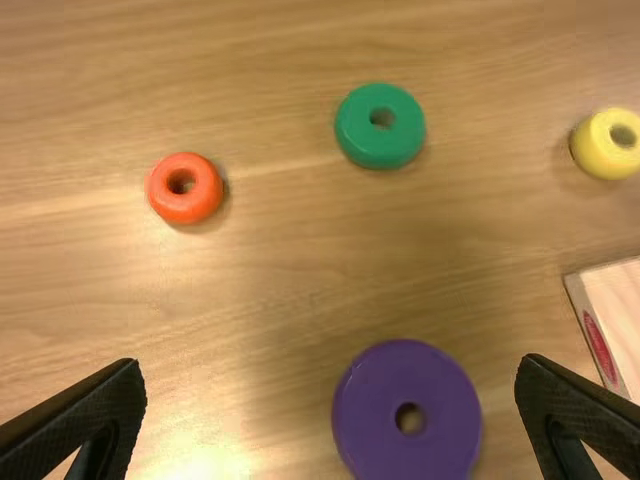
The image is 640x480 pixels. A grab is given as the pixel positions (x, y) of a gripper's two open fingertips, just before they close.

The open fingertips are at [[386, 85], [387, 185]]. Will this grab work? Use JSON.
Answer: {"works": true}

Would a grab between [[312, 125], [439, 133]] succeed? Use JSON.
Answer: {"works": true}

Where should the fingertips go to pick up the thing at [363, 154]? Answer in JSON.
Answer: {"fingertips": [[320, 115], [435, 151]]}

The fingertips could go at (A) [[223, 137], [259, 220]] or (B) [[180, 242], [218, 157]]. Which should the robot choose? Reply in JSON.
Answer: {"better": "B", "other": "misses"}

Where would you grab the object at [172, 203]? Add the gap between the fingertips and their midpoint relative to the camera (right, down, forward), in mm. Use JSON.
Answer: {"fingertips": [[141, 223], [234, 168]], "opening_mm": 64, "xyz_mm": [-81, -26, 237]}

